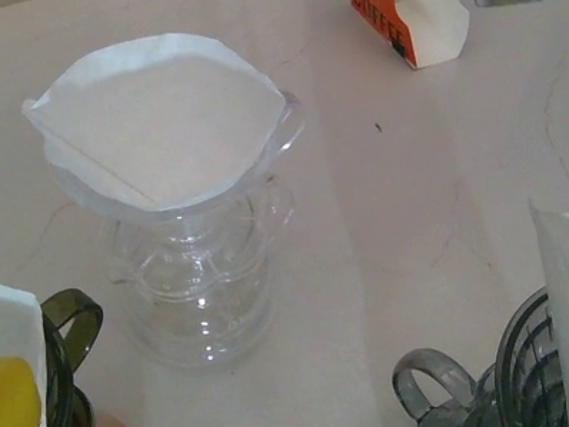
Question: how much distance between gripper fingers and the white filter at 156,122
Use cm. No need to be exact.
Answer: It measures 19 cm.

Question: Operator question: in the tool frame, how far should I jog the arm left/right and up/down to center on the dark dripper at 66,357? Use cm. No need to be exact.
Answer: Move the gripper 9 cm to the left and 7 cm down.

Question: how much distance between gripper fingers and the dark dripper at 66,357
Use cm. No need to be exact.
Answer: It measures 14 cm.

